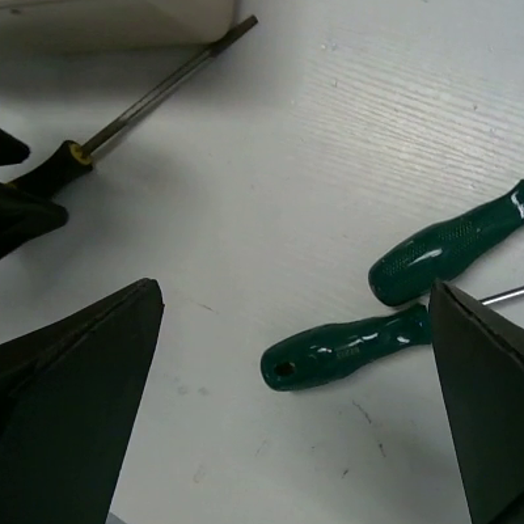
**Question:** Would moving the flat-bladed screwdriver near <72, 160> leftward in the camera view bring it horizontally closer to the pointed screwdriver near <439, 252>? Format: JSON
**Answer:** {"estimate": "no"}

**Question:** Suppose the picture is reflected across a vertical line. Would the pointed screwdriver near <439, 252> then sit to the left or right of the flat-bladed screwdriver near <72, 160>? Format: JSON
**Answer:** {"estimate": "left"}

